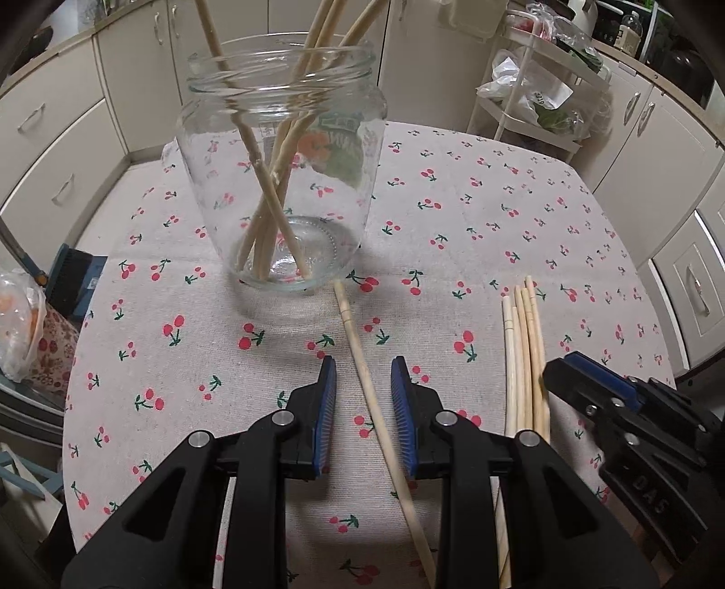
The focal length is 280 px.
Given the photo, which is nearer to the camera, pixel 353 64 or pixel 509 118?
pixel 353 64

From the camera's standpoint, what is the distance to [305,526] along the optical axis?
0.088m

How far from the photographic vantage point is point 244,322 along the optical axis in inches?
5.32

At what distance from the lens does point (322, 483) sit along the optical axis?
0.329ft

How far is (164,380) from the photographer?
0.112 m

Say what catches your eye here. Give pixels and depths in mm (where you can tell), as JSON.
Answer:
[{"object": "single chopstick", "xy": [372, 399], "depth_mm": 123}, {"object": "plastic bag", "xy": [18, 326]}, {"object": "white wire rack", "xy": [511, 94]}, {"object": "clear glass jar", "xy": [281, 172]}]

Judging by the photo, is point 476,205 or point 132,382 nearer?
point 132,382

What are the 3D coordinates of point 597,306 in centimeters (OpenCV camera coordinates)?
(19.4, 0.9, 16.7)

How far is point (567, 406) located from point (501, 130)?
0.808m

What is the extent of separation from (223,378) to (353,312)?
0.075m

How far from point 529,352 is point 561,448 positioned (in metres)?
0.064

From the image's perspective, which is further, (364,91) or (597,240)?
(597,240)

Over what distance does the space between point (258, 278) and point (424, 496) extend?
0.136 m

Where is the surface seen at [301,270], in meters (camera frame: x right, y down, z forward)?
(-0.031, -0.013, 0.143)

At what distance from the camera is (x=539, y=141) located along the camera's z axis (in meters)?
0.710

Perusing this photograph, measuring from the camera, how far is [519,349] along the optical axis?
14.0cm

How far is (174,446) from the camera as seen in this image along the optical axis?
0.315 feet

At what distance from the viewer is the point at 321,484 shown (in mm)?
100
